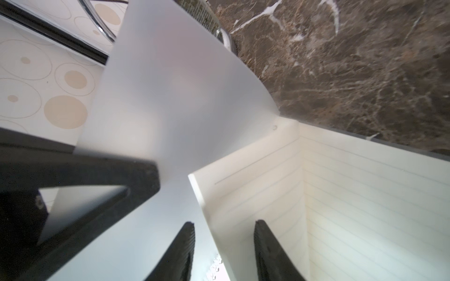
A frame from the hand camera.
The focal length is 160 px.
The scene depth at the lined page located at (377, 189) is 11.8 centimeters.
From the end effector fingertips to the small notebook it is 10.6 centimeters.
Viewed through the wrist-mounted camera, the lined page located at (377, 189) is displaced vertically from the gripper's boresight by 0.4 centimeters up.
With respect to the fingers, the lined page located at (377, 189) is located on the right.
